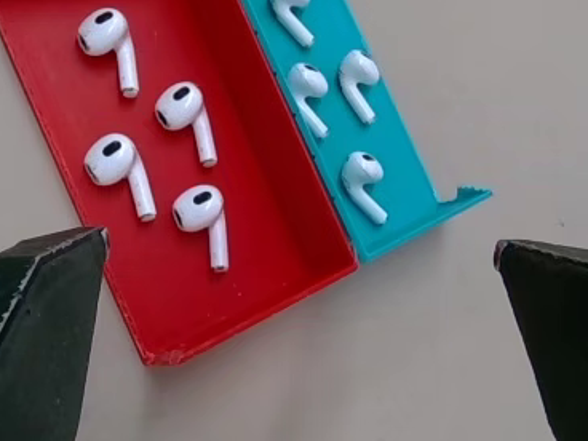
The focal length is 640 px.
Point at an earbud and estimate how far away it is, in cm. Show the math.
Location: (104, 29)
Endpoints: (87, 17), (136, 69)
Apparent size = sqrt((136 - 87)^2 + (69 - 17)^2) = 71 px
Actual size ≈ 2.3 cm
Distance = focal length * actual size / apparent size = 640 * 2.3 / 71 = 20.7 cm
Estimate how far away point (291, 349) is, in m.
0.23
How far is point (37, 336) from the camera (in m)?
0.07
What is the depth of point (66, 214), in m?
0.21
